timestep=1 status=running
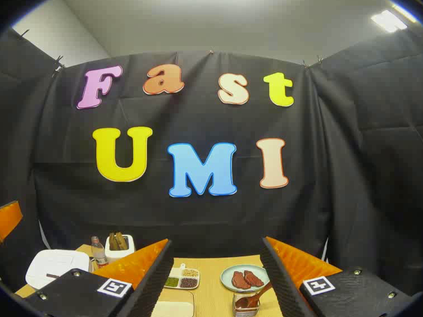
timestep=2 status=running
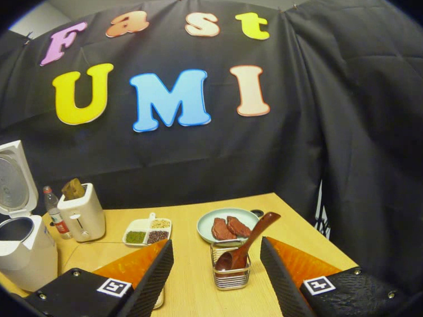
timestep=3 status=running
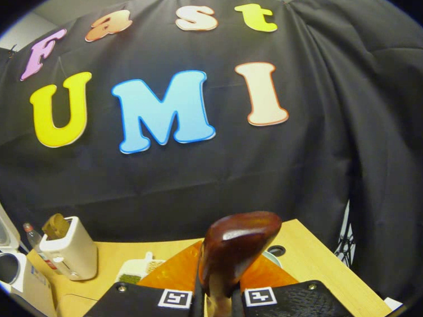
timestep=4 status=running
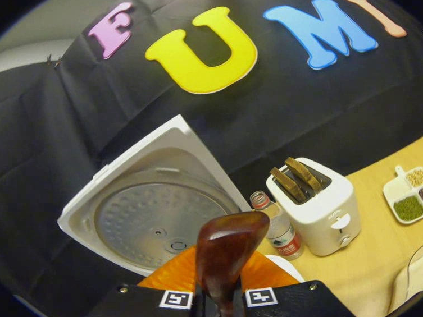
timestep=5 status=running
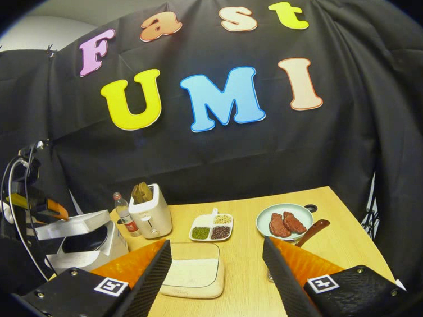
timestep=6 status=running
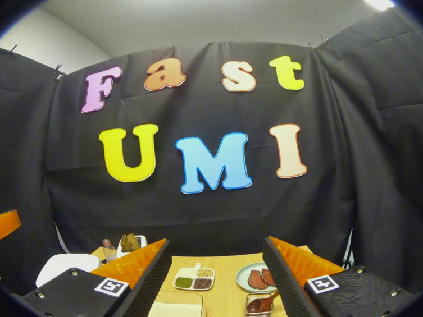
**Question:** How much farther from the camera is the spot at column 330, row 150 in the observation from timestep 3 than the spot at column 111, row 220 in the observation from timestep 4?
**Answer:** 45.8 cm

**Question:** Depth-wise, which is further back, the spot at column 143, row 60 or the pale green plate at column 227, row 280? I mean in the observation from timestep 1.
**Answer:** the spot at column 143, row 60

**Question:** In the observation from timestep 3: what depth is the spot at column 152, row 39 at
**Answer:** approx. 56.3 cm

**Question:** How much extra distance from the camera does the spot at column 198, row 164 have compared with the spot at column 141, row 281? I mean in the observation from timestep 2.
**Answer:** approx. 75.0 cm

